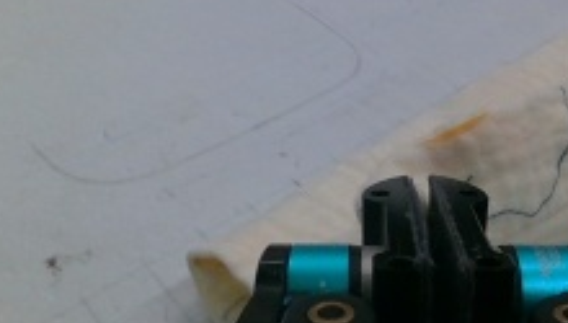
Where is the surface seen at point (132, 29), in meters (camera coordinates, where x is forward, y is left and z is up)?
(0.274, 0.068, 0.060)

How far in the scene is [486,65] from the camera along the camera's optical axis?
0.269 metres

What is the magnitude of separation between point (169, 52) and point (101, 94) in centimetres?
3.9

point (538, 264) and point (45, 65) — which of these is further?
point (45, 65)

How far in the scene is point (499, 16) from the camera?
30.6cm

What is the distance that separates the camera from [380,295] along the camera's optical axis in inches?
3.00

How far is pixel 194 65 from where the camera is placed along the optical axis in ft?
0.839

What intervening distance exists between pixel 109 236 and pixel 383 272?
129 millimetres

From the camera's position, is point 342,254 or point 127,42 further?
point 127,42

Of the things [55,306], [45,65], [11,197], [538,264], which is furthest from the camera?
[45,65]

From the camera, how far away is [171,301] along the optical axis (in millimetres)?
169

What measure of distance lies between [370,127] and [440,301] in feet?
0.499

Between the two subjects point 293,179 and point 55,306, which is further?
point 293,179

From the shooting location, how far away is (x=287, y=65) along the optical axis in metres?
0.260

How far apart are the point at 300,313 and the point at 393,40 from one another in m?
0.233

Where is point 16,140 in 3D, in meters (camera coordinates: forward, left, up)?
(0.217, 0.094, 0.007)

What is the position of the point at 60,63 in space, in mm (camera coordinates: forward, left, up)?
(253, 92, 40)

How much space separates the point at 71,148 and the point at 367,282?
162 millimetres

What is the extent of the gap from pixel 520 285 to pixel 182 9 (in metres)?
0.249

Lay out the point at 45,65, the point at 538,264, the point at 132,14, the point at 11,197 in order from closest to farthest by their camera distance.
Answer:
1. the point at 538,264
2. the point at 11,197
3. the point at 45,65
4. the point at 132,14

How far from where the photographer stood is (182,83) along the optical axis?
0.246m

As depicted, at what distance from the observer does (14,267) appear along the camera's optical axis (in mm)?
176

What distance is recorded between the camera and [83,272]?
0.176 meters
